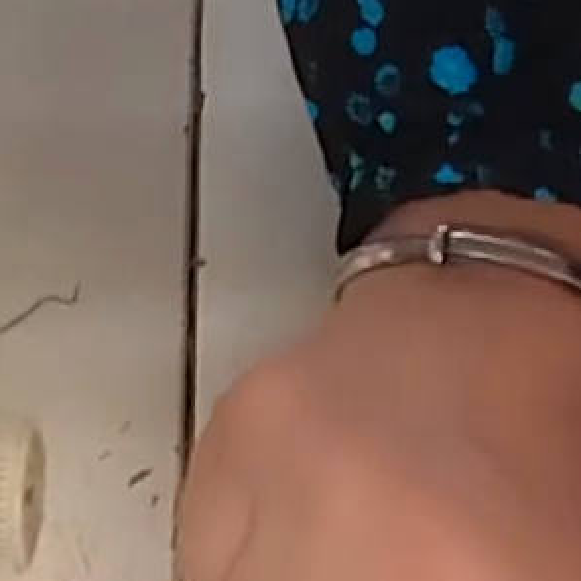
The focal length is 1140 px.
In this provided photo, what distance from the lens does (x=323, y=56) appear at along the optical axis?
10.29 inches

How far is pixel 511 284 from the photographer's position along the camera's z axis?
22.9 centimetres

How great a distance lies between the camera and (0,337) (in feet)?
0.926

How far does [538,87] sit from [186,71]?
0.356 ft

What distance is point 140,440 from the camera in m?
0.275

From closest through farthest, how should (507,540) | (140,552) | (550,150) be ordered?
(507,540) → (550,150) → (140,552)

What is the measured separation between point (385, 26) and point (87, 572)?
139mm

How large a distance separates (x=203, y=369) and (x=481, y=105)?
0.312 feet

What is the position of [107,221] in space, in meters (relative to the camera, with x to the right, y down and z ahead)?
(-0.047, -0.018, 0.294)

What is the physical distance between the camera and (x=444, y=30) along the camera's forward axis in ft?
0.797

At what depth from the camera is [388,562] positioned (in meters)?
0.181

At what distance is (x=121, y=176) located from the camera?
0.979ft

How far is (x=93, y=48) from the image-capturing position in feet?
1.019

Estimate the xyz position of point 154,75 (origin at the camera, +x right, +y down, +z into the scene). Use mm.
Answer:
(-37, -59, 310)

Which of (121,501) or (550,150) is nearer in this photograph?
(550,150)

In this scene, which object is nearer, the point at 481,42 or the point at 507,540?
the point at 507,540

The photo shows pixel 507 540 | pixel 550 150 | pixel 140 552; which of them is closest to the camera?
pixel 507 540

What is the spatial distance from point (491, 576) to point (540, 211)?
0.082 m

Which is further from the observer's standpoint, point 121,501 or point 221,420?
point 121,501

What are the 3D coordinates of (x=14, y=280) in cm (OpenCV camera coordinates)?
(-7.0, -0.2, 28.6)

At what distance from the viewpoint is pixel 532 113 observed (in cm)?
23.9

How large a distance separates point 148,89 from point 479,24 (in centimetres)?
10.4

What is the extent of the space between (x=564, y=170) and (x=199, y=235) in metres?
0.098
